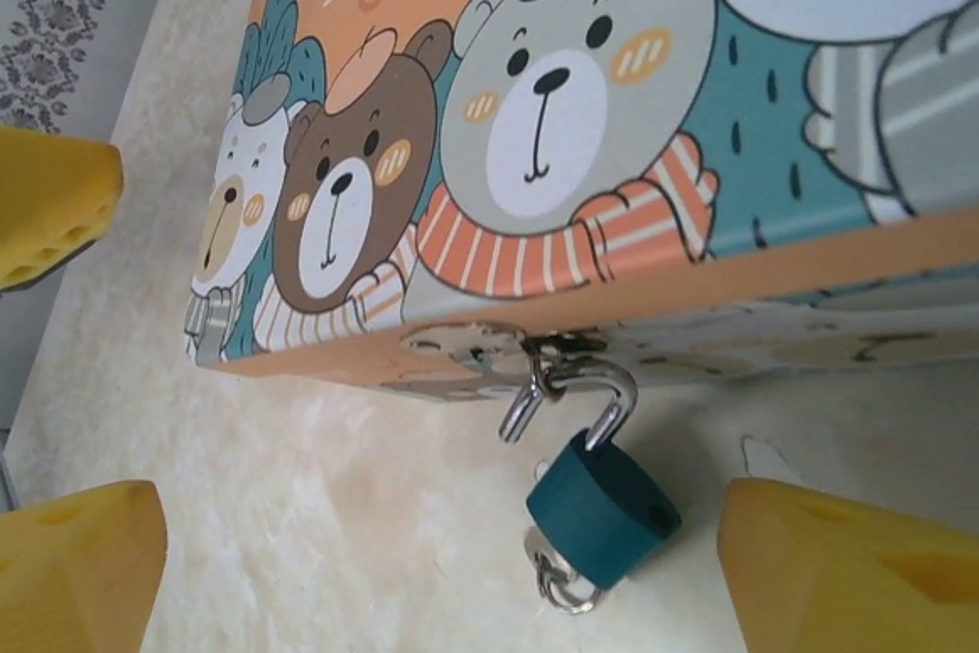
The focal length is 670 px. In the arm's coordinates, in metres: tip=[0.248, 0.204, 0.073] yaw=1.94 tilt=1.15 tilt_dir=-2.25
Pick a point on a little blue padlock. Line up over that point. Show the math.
Little blue padlock: at (598, 508)
Where the gripper would land: (632, 530)
Offset right in the image ≈ -0.005 m
Offset up in the image ≈ 0.004 m
Image right, in the arm's axes = (cos(yaw), sin(yaw)) = (cos(1.94), sin(1.94)) = (-0.361, 0.933)
Image up, in the arm's axes = (-sin(yaw), cos(yaw)) = (-0.933, -0.361)
Move = offset right * image right + offset up * image up = -0.005 * (-0.361, 0.933) + 0.004 * (-0.933, -0.361) = (-0.002, -0.006) m
Target = tip + move = (0.248, 0.204) + (-0.002, -0.006) = (0.246, 0.198) m
Distance to move = sqrt((-0.002)^2 + (-0.006)^2) = 0.006 m
Lined up to begin with (within 0.02 m)? 0.006 < 0.02, so yes
